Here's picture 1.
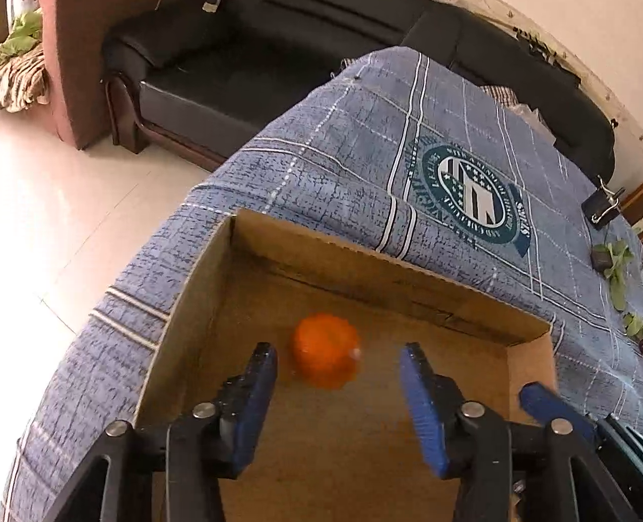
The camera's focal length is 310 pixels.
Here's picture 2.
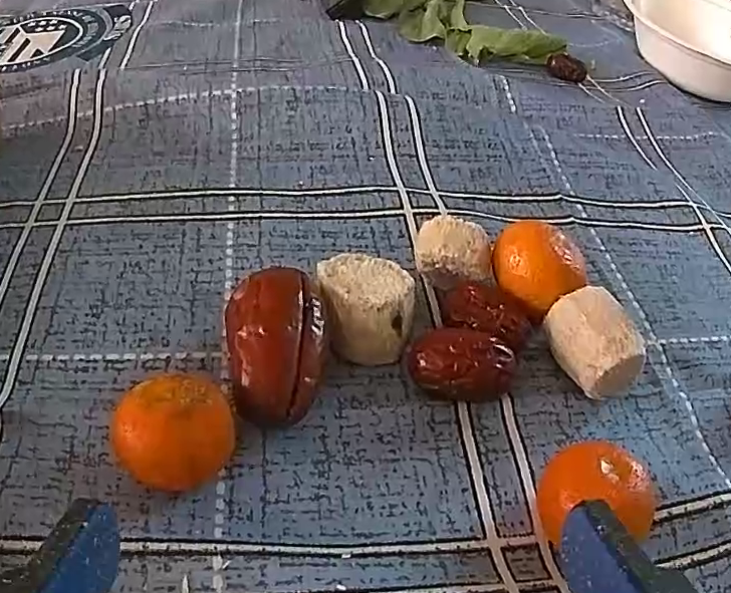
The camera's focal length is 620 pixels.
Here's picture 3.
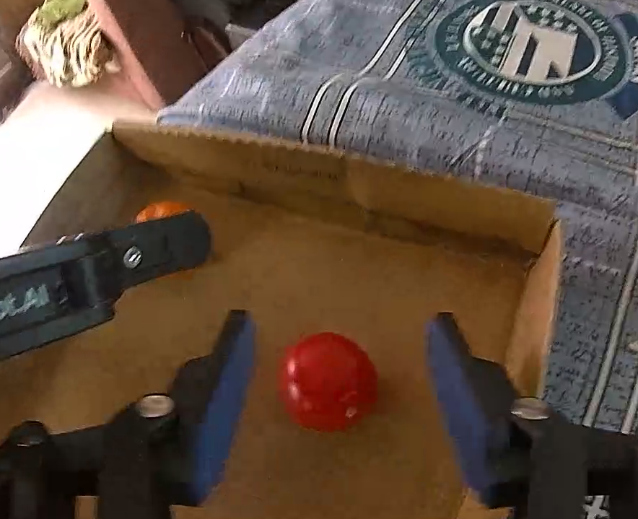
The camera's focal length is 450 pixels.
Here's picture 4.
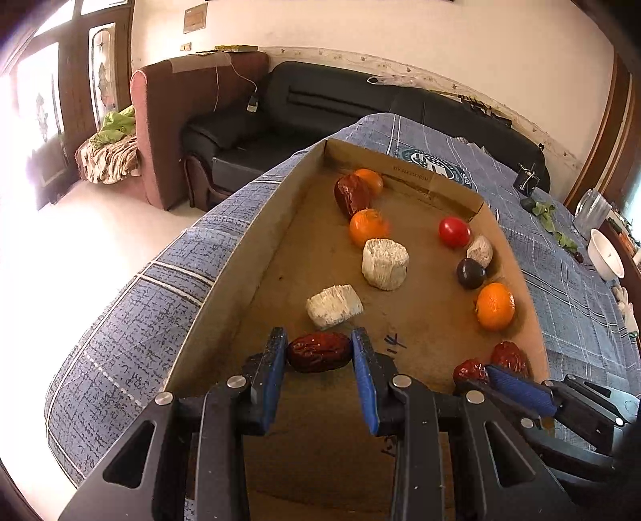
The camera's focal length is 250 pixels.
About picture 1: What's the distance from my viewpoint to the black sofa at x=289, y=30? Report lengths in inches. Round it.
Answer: 38 inches.
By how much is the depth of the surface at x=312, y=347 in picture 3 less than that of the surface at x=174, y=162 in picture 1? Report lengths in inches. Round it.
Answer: 39 inches.
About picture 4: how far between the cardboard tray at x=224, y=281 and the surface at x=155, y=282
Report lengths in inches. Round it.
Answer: 3 inches.
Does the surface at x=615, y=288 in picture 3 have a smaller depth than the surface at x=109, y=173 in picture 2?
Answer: Yes.
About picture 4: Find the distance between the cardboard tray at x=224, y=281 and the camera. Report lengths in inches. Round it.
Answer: 4 inches.
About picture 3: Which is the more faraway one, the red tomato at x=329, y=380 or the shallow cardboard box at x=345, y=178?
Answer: The shallow cardboard box.
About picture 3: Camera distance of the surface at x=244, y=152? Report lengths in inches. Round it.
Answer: 7 inches.
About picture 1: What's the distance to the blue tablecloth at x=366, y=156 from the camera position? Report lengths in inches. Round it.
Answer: 9 inches.
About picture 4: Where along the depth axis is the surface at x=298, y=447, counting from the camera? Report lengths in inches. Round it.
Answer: 4 inches.
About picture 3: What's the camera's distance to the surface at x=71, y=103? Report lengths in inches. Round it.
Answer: 76 inches.
